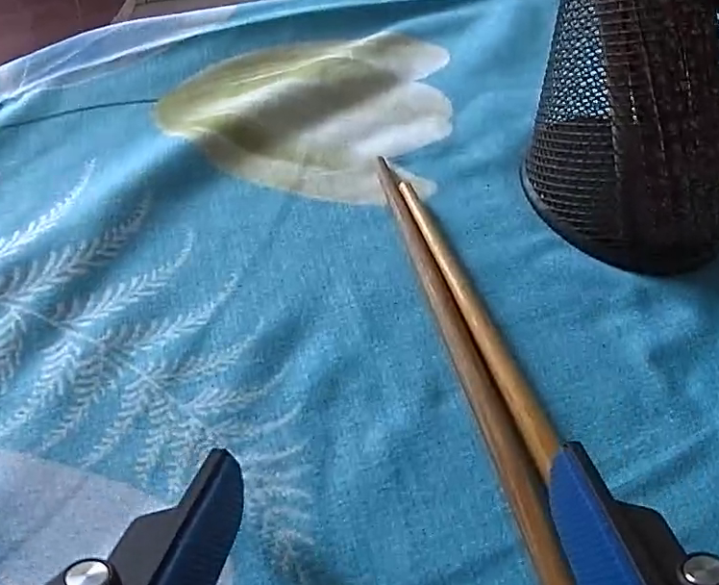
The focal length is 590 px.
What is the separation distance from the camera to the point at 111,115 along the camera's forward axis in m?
0.232

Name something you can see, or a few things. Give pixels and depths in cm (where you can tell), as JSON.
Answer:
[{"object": "black mesh cup", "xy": [671, 116]}, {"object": "table", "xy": [8, 280], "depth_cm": 17.1}]

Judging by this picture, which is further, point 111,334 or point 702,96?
point 111,334

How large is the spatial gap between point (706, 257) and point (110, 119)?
0.786 ft

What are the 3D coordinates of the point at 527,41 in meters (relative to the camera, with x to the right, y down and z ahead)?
(0.084, -0.129, 0.276)

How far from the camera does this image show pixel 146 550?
82 millimetres

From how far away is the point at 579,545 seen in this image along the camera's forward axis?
0.095m

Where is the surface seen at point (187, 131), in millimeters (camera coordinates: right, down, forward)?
(-67, -63, 219)

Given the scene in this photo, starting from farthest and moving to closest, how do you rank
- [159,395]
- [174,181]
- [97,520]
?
[174,181], [159,395], [97,520]

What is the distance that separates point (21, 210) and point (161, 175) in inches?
2.25

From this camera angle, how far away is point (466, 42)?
0.902ft

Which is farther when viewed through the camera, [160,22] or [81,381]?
[160,22]

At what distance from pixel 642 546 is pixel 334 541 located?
0.071 metres

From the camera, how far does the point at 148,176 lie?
200 millimetres

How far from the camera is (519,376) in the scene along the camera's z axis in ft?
0.486

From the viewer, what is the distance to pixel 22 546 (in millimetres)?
118

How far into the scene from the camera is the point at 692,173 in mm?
151

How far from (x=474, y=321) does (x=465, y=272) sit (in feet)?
0.072
